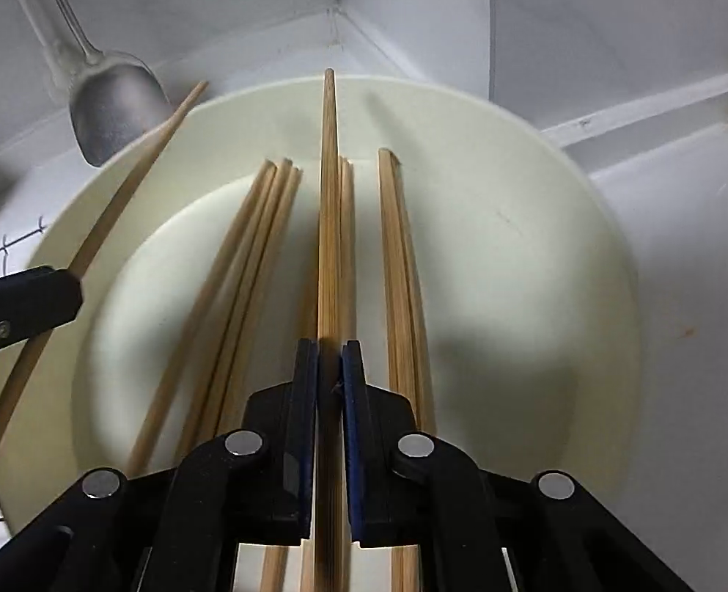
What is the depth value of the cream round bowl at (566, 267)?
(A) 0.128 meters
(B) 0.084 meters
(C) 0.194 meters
C
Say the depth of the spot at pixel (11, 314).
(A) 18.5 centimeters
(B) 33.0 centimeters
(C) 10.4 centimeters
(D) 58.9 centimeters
C
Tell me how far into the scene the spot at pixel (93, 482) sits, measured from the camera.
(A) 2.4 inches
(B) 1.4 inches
A
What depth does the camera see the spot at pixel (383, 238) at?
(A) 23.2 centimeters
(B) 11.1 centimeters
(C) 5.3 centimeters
A
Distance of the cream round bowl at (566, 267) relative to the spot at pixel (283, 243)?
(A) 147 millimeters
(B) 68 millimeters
A
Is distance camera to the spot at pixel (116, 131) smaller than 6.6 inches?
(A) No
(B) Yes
A
